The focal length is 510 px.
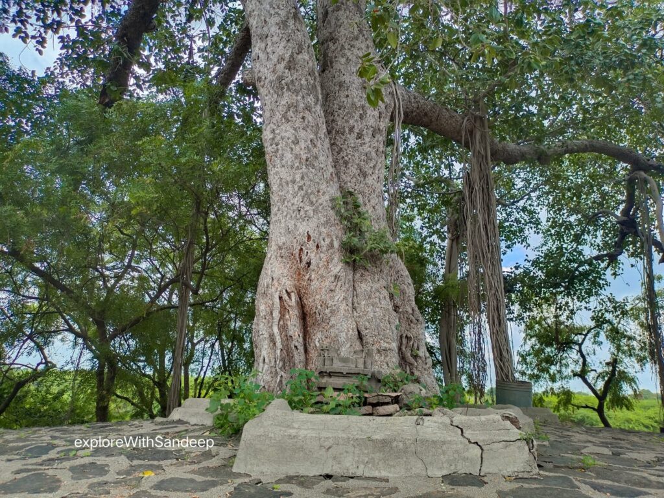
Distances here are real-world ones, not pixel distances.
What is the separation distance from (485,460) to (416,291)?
5.11 m

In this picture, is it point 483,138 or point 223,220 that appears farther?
point 223,220

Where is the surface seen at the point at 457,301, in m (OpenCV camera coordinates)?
(1.76, 0.73, 7.09)

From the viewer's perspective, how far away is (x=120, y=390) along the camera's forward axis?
7980 mm

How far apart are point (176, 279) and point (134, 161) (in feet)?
6.41

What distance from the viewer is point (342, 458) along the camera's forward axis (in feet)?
7.88

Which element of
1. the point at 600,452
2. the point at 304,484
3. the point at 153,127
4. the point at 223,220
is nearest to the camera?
the point at 304,484

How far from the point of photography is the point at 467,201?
19.0 feet

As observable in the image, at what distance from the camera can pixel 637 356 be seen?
303 inches

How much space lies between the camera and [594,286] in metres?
7.99

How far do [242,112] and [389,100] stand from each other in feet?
7.82

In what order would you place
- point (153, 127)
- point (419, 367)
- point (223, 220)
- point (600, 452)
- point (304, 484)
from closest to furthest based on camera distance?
point (304, 484) < point (600, 452) < point (419, 367) < point (153, 127) < point (223, 220)

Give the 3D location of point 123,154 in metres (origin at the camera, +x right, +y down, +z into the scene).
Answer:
(-2.47, -1.12, 6.00)

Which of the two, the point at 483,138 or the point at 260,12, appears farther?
the point at 483,138

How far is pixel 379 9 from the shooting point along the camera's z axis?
117 inches

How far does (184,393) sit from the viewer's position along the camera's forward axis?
8648 millimetres

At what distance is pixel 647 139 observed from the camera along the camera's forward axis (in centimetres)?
781

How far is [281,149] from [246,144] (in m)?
2.12

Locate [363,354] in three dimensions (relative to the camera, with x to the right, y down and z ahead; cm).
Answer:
(22, 75, 360)

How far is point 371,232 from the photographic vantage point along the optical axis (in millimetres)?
4172

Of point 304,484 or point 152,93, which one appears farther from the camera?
point 152,93

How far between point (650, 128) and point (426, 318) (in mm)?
4279

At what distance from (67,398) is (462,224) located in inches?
251
